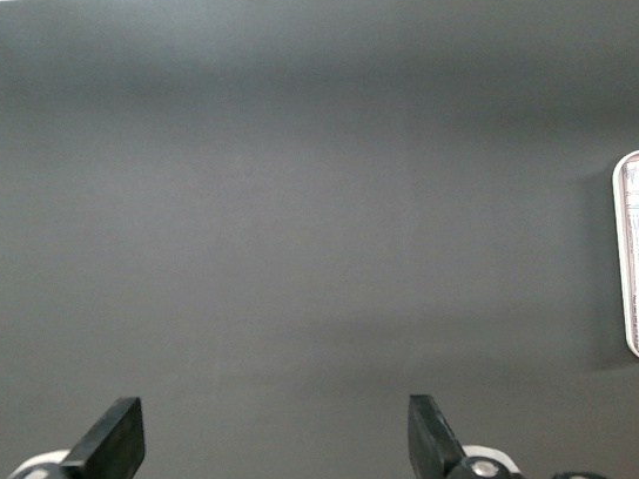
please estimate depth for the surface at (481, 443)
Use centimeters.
Roughly 59.9 centimeters.
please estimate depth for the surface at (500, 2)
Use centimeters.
Roughly 57.6 centimeters.
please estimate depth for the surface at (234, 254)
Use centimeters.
Roughly 57.4 centimeters.
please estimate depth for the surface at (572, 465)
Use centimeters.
Roughly 59.8 centimeters.
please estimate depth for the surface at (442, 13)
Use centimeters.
Roughly 57.4 centimeters.
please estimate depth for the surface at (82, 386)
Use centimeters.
Roughly 57.6 centimeters.
